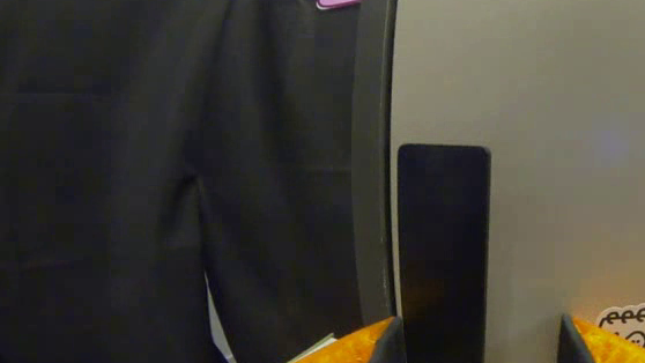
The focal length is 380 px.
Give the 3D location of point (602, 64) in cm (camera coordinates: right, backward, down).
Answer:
(9.1, -9.7, -4.8)

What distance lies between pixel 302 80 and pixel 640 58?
0.536m

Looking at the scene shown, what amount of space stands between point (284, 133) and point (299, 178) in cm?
8.5

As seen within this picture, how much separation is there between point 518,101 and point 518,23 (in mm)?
36

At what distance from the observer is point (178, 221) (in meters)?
0.655

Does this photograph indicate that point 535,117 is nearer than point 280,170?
Yes

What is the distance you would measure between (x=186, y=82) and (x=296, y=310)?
0.482 metres

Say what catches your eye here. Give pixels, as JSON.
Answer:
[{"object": "handle", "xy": [443, 284]}]

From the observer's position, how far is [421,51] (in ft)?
0.472

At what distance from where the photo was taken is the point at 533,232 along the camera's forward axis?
4.69 inches

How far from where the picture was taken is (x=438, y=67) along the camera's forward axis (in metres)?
0.139

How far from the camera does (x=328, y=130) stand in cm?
57.2

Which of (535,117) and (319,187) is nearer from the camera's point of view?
(535,117)

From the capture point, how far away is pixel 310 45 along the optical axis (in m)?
0.579

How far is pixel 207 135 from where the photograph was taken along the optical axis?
672 millimetres

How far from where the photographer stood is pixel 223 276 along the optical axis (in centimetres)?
66.6

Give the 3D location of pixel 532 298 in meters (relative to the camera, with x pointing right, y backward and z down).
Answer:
(0.075, -0.121, 0.053)
